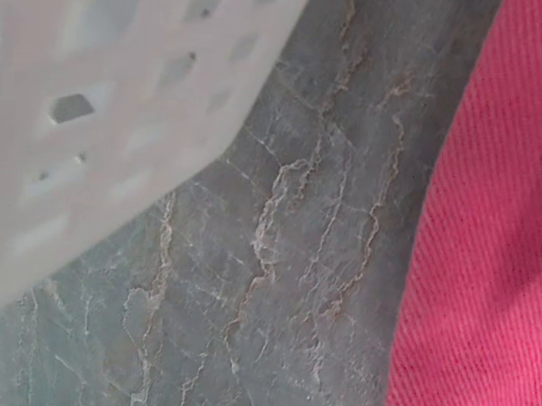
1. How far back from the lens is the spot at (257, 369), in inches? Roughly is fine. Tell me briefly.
Seen from the camera, the spot at (257, 369) lies at a depth of 6 inches.
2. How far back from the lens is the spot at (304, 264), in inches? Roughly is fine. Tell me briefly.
Seen from the camera, the spot at (304, 264) lies at a depth of 5 inches.
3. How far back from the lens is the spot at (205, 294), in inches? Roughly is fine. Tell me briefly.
Seen from the camera, the spot at (205, 294) lies at a depth of 6 inches.
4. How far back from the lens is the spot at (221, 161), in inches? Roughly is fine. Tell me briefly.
Seen from the camera, the spot at (221, 161) lies at a depth of 5 inches.
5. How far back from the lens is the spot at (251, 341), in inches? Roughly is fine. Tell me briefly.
Seen from the camera, the spot at (251, 341) lies at a depth of 6 inches.
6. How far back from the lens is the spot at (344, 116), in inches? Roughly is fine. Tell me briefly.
Seen from the camera, the spot at (344, 116) lies at a depth of 4 inches.
